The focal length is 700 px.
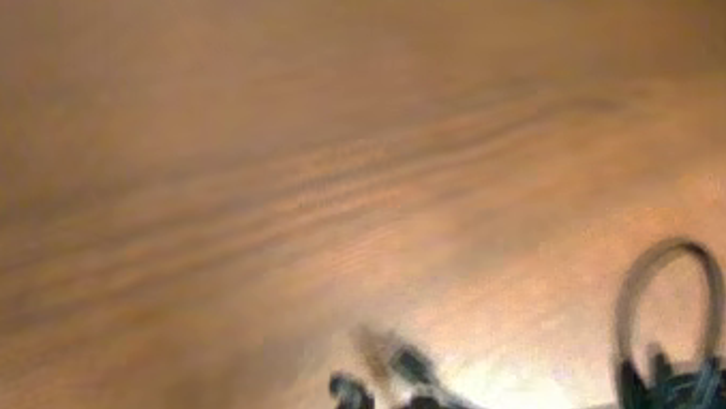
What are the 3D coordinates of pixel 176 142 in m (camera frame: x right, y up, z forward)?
(-0.082, 0.028, 0.313)

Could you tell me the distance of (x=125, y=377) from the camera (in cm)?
27.6

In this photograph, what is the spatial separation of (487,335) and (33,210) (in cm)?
22.7

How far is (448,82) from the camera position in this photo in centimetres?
40.8

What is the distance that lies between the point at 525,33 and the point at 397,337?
9.12 inches

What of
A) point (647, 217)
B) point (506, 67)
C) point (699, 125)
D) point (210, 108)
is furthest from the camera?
point (699, 125)

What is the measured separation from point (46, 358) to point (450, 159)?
0.226m

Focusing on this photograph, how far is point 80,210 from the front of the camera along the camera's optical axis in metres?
0.285

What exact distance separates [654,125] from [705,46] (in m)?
0.131

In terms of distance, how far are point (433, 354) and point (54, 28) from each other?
0.754ft

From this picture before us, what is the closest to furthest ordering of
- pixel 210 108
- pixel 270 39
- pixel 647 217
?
pixel 210 108, pixel 270 39, pixel 647 217

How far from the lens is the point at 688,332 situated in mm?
458

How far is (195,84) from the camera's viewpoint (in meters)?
0.325

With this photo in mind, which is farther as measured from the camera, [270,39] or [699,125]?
[699,125]

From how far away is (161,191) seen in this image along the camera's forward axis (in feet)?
0.995

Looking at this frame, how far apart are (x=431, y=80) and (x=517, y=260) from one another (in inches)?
4.53

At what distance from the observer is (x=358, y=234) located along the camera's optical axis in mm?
348

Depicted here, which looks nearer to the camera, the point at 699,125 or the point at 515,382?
the point at 515,382

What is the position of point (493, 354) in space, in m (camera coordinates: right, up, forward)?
(0.070, -0.080, 0.370)

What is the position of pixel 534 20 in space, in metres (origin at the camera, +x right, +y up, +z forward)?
(0.118, 0.126, 0.466)

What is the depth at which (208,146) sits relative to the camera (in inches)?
12.62

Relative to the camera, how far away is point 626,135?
1.586 ft

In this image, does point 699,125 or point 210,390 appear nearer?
point 210,390
